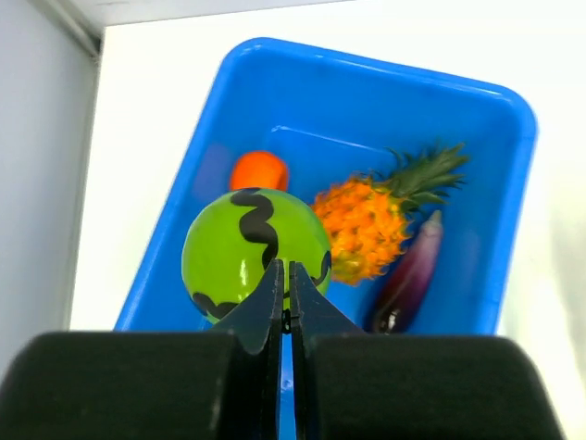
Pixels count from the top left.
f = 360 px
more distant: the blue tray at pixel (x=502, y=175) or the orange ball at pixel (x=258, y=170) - the orange ball
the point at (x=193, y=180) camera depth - 35.0 centimetres
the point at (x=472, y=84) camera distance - 33.1 centimetres
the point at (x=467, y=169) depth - 37.7 centimetres
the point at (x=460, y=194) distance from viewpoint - 37.8 centimetres
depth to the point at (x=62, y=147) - 51.1 centimetres
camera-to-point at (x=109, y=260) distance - 46.7 centimetres
